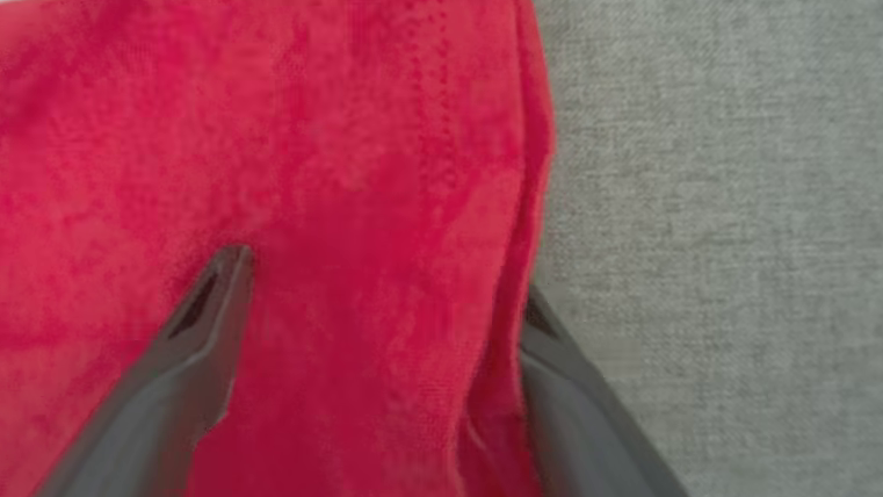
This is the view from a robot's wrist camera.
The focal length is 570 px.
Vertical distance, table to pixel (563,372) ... 2 cm
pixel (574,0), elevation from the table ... 0 cm
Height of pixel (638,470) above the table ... 3 cm
